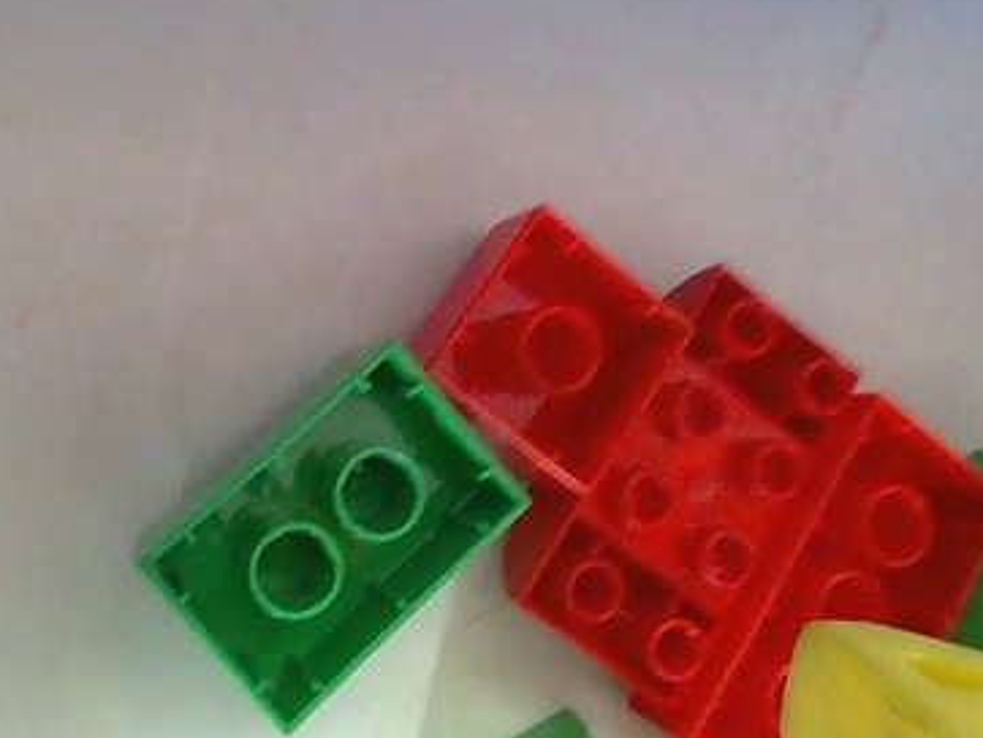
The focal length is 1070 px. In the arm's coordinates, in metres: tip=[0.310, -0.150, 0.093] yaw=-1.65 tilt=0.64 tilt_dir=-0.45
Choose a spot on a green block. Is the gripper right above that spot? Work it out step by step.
Green block: at (316, 549)
Going straight down, the gripper lands at: (249, 589)
Gap right in the picture ≈ 0.010 m
Gap up in the picture ≈ 0.005 m
Picture right, in the arm's axes = (cos(yaw), sin(yaw)) = (cos(-1.65), sin(-1.65)) = (-0.079, -0.997)
Picture up, in the arm's axes = (-sin(yaw), cos(yaw)) = (0.997, -0.079)
Move = gap right × picture right + gap up × picture up = 0.010 × (-0.079, -0.997) + 0.005 × (0.997, -0.079) = (0.004, -0.010) m
Target = tip + move = (0.310, -0.150) + (0.004, -0.010) = (0.314, -0.160) m
Length of the move = √(0.004² + (-0.010)²) = 0.011 m
Lined up (within 0.02 m)? 0.011 < 0.02, so yes
